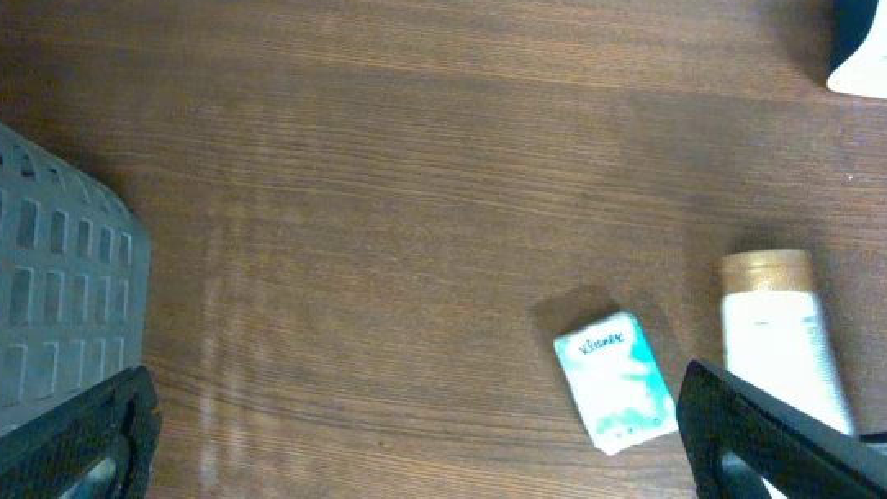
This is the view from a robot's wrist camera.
The along-axis distance from the fingertips to the grey slotted basket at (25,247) works out to 6 inches.
Taken left-right from the claw, the grey slotted basket is located 8 inches left.
